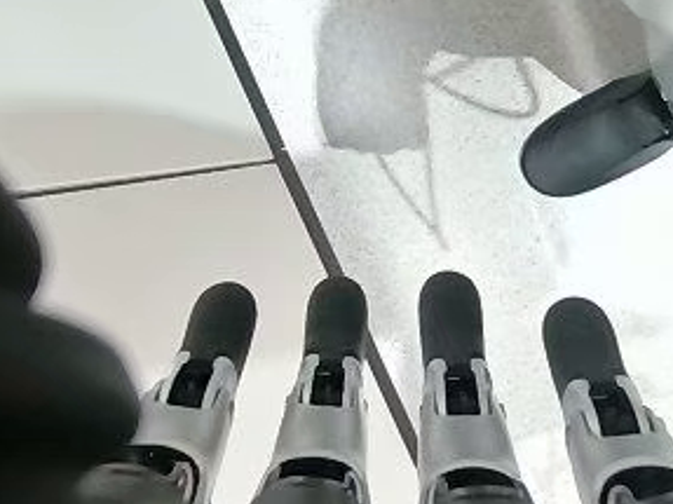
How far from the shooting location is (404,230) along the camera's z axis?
23.05 inches

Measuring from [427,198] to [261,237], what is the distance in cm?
17.6

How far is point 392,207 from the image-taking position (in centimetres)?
58.5

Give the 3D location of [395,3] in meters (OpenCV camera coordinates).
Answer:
(0.046, -0.194, 0.565)

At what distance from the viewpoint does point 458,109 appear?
56.6 cm

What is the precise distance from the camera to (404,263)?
0.588 m

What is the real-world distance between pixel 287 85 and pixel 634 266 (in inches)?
12.50

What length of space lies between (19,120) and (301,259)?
22.1 cm

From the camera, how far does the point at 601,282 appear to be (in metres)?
0.558

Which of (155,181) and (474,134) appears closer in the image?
(155,181)

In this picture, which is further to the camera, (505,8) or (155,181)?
(505,8)

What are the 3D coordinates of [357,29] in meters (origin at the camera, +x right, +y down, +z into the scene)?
(0.017, -0.178, 0.574)

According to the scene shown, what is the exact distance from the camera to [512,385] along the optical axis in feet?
1.910

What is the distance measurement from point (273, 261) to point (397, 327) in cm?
17.2

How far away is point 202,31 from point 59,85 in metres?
0.161

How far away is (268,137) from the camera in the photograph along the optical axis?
0.542 m

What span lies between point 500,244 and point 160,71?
0.977 feet

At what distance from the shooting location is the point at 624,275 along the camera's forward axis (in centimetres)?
55.4

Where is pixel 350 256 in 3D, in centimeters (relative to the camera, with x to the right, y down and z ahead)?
(1.2, 0.4, 59.7)

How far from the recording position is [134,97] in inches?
15.70

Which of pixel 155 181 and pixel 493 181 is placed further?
pixel 493 181
